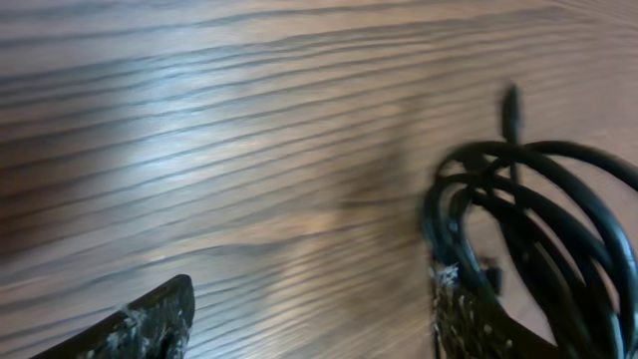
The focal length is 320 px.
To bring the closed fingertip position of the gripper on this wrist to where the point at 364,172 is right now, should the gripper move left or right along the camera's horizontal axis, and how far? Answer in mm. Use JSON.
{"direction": "right", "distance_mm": 25}

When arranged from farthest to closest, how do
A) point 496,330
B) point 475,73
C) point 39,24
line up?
point 475,73 → point 39,24 → point 496,330

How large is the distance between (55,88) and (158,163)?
37mm

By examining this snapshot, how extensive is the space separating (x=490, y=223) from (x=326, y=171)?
175mm

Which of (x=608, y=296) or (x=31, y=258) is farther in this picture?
(x=608, y=296)

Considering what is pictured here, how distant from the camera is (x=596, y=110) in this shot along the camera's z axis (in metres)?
0.364

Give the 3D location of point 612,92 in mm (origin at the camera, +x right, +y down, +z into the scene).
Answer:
(352, -106, 386)

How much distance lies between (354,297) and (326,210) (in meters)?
0.058

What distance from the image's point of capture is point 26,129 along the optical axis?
0.319 feet

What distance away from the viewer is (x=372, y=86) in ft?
0.566

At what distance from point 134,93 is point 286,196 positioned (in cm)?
7.4

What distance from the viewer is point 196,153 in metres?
0.126

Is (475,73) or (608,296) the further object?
(475,73)

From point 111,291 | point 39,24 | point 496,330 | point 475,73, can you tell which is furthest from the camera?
point 475,73

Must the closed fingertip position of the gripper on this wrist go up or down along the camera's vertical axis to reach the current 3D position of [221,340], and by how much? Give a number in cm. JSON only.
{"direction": "down", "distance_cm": 3.7}

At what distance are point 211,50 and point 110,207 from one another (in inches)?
2.70

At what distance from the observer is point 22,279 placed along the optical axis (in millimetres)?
102

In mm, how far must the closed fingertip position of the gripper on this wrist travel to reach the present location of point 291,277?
68

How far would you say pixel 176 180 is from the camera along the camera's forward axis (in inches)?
4.86

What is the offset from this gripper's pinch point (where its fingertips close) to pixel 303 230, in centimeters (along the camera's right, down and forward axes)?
(-0.7, -0.9, 6.5)

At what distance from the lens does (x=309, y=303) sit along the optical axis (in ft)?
0.552

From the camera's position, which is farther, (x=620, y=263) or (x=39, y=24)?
(x=620, y=263)

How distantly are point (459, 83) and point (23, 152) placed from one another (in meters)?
0.224

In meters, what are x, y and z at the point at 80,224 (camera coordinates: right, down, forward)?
(-0.081, 0.015, 0.108)

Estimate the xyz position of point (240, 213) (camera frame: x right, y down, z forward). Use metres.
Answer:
(-0.034, 0.014, 0.140)

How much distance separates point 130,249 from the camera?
11.8cm

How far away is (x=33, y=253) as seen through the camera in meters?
0.102
